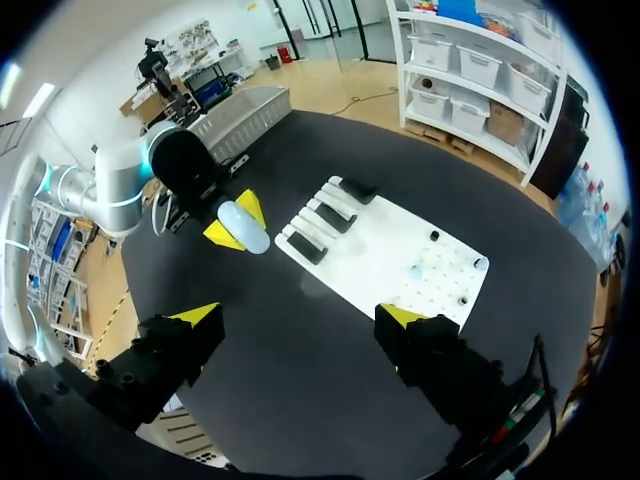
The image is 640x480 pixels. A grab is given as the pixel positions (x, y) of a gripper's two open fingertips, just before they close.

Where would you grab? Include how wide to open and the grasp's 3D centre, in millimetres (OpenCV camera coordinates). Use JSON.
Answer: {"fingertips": [[300, 264], [319, 241]], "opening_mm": 43, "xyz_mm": [4, 28, 301]}

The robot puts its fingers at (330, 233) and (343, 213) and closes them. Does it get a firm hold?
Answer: Yes

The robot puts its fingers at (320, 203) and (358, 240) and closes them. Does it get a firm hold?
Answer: Yes

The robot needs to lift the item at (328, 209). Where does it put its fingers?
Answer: [[328, 233], [345, 212]]

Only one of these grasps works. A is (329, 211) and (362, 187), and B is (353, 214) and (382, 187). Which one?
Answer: B

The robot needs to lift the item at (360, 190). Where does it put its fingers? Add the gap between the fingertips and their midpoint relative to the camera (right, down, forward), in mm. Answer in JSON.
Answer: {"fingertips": [[345, 204], [368, 185]], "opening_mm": 52, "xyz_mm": [78, -61, 321]}

